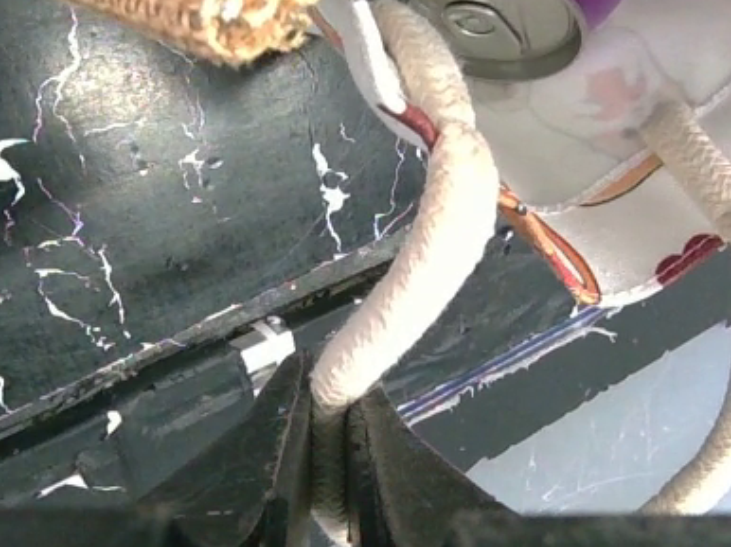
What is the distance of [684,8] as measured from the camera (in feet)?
0.549

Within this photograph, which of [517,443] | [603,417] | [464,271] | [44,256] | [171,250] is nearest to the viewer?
[464,271]

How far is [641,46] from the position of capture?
0.172 m

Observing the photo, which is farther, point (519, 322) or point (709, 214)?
point (519, 322)

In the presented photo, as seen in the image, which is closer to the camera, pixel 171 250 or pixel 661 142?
pixel 661 142

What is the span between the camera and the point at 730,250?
1.330 feet

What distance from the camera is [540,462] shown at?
1.275 feet

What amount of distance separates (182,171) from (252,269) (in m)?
0.044

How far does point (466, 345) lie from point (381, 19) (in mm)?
234

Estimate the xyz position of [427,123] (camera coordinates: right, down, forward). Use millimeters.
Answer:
(8, -20, 102)

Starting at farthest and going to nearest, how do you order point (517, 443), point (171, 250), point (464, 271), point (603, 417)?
point (603, 417)
point (517, 443)
point (171, 250)
point (464, 271)

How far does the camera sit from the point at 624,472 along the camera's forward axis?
440 mm

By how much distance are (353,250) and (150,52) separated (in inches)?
4.00

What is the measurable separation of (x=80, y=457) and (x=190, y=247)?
0.082m

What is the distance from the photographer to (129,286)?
0.753 ft

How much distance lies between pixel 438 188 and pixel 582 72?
0.312 ft

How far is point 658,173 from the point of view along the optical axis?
0.176 m

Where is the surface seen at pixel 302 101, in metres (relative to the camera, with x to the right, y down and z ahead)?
(-0.020, -0.055, 0.237)

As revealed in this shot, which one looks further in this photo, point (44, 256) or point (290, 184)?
point (290, 184)

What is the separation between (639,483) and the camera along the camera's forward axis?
0.456 meters

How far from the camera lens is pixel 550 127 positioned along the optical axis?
18.5 centimetres

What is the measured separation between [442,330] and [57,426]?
15.5cm

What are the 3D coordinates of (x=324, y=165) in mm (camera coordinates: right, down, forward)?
(-14, -36, 251)
